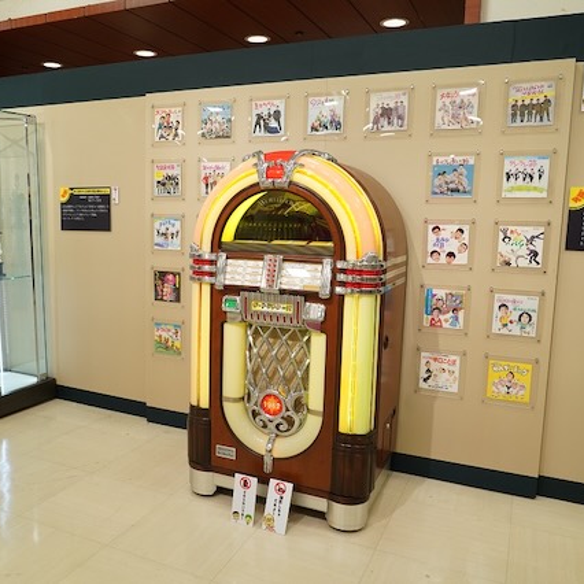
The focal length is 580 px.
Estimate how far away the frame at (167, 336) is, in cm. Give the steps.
Edge pixels: (167, 322), (167, 355)
Actual size ≈ 19.7 cm
Apparent size = 355 − 322 = 33 px
Depth = focal length × actual size / apparent size = 580 × 19.7 / 33 = 346.2 cm
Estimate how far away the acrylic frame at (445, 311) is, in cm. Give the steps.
Edge pixels: (422, 308), (468, 308)
Actual size ≈ 21.6 cm
Apparent size = 468 − 422 = 46 px
Depth = focal length × actual size / apparent size = 580 × 21.6 / 46 = 272.3 cm
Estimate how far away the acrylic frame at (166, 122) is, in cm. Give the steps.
Edge pixels: (168, 106), (168, 142)
Actual size ≈ 19.9 cm
Apparent size = 142 − 106 = 36 px
Depth = focal length × actual size / apparent size = 580 × 19.9 / 36 = 320.6 cm
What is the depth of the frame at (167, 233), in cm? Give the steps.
Edge pixels: (167, 215), (167, 250)
Actual size ≈ 20.1 cm
Apparent size = 250 − 215 = 35 px
Depth = focal length × actual size / apparent size = 580 × 20.1 / 35 = 333.1 cm
